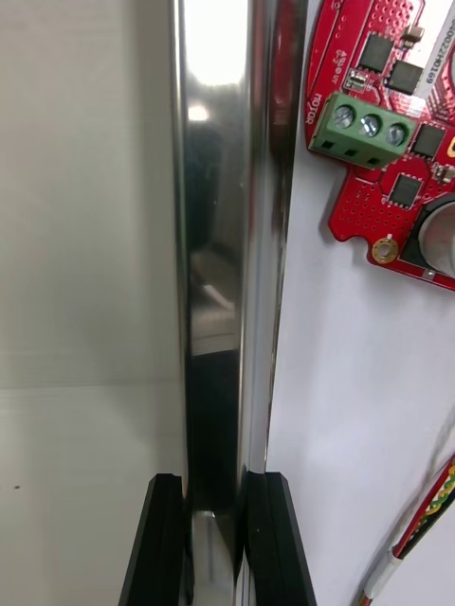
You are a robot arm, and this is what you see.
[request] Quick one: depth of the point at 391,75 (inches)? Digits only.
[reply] 3.2
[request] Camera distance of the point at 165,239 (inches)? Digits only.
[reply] 3.5
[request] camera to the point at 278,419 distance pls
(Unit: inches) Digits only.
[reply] 4.5
